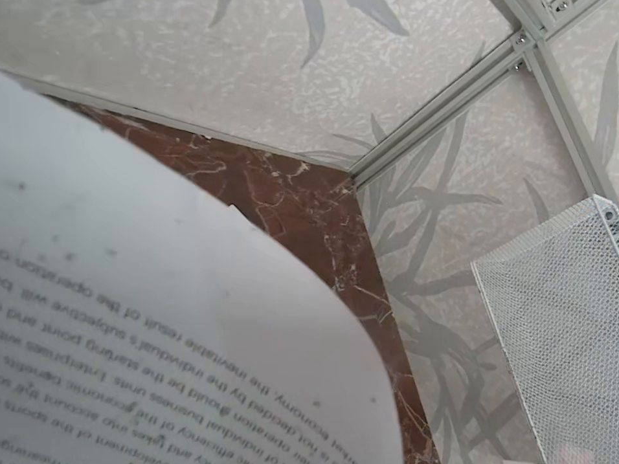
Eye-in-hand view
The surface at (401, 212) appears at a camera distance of 79 cm.
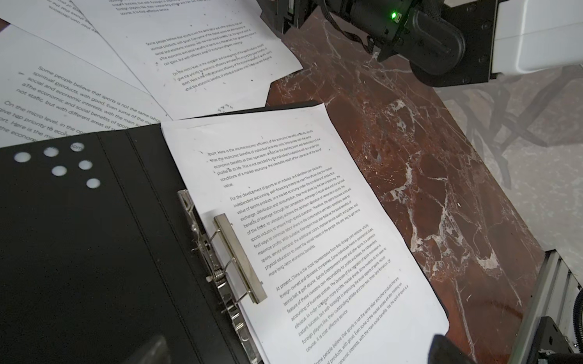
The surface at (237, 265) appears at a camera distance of 19 cm.
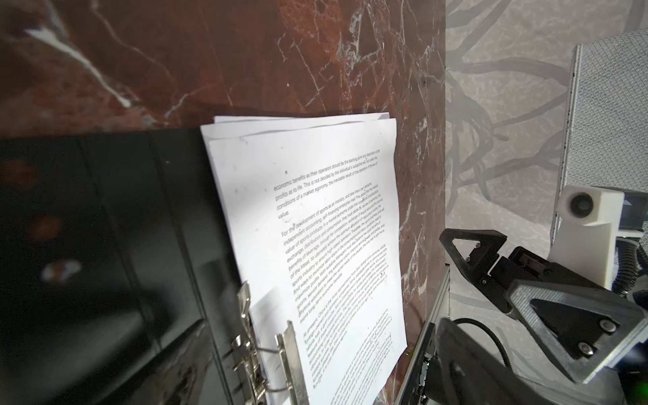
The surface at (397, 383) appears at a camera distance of 36 cm.
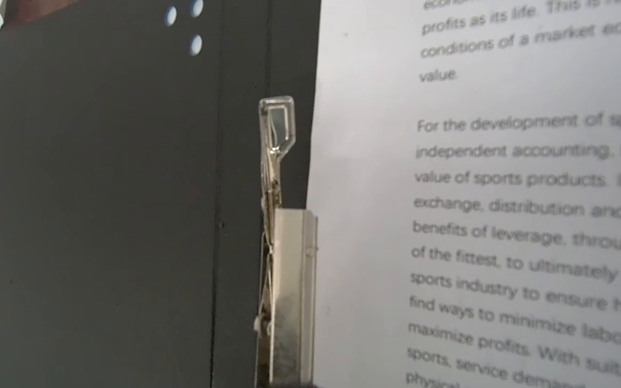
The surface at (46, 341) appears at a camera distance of 18 cm.
